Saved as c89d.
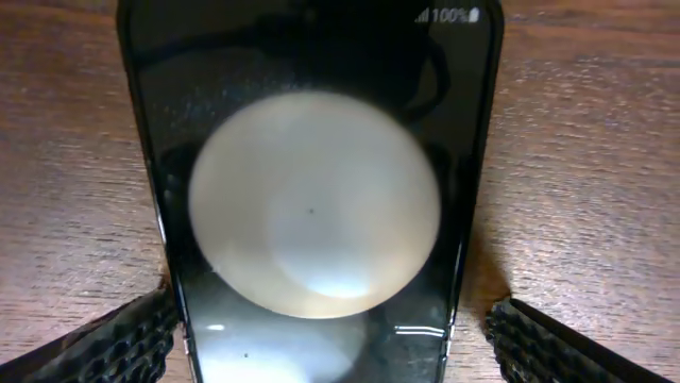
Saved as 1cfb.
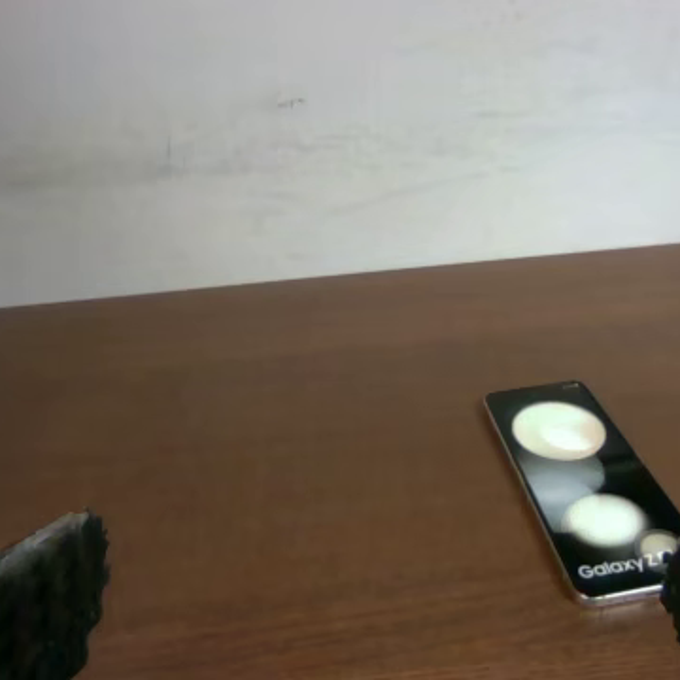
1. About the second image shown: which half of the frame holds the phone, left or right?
Right
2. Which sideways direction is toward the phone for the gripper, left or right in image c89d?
Left
